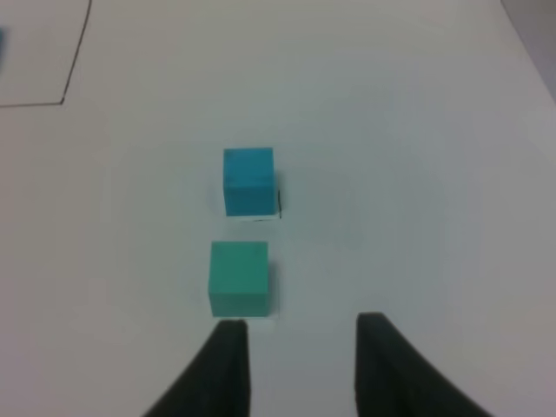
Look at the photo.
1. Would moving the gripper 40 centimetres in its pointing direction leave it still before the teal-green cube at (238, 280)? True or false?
False
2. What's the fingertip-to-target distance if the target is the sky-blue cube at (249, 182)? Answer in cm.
29.4 centimetres
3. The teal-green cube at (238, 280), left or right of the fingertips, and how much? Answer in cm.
2.4 centimetres to the left
